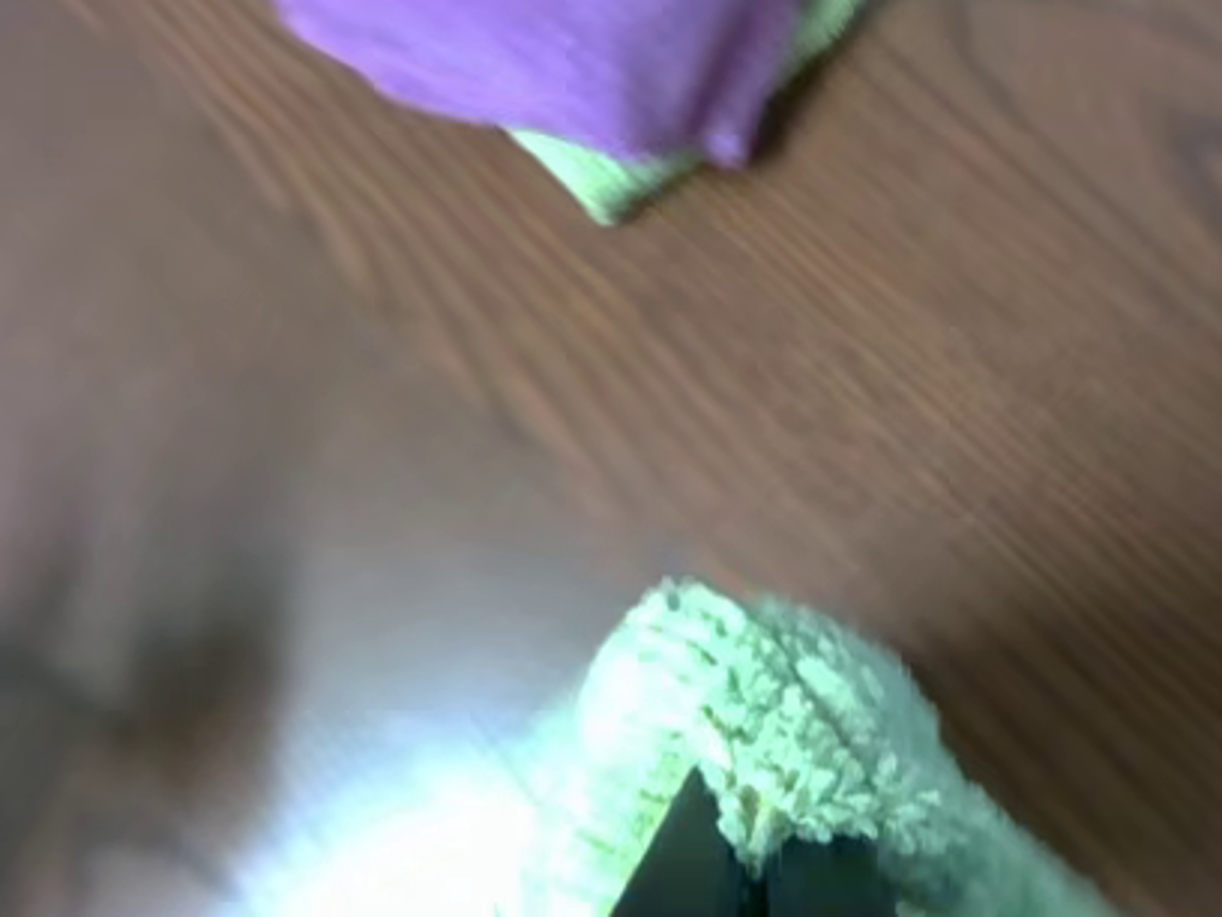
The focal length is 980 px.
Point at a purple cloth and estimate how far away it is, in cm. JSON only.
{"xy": [609, 46], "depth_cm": 30.9}
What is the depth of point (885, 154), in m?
0.37
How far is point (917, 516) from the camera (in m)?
0.34
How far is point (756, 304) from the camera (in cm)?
36.6
